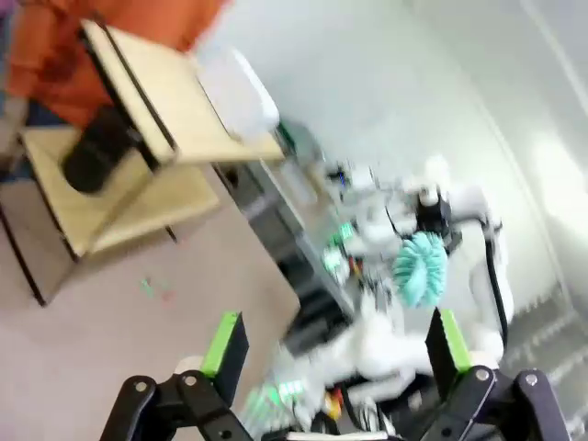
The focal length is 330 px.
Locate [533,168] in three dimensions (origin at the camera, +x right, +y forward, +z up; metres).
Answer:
(2.234, 2.533, 0.534)

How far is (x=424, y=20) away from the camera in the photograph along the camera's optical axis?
2.777 m

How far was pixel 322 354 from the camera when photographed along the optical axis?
3.178ft

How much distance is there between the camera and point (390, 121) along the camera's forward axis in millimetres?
3174

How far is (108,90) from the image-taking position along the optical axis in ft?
0.911

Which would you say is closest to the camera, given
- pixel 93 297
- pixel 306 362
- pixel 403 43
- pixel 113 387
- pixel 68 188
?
pixel 68 188

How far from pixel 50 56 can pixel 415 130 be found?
3203 millimetres

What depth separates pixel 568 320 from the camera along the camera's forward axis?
8.443ft

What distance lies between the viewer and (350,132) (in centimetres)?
330.5

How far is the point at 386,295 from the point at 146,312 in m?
2.412

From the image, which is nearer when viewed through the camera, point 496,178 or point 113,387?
point 113,387

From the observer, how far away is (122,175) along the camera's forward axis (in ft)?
1.593

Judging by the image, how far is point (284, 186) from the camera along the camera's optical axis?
6.690 feet

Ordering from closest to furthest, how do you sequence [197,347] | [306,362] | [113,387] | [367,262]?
[113,387], [197,347], [306,362], [367,262]

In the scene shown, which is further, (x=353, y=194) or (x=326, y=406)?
(x=353, y=194)

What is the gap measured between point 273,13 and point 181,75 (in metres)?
2.495

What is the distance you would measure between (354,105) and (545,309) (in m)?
3.131

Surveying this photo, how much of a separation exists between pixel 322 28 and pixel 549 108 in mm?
2203

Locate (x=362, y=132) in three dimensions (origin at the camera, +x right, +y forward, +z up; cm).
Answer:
(69.0, 327.2, 94.8)

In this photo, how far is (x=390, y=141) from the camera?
3.215 metres

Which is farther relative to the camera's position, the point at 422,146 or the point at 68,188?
the point at 422,146

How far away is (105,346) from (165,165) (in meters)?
0.362

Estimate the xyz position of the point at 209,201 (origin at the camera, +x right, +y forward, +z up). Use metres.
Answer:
(-0.179, 0.685, 0.050)
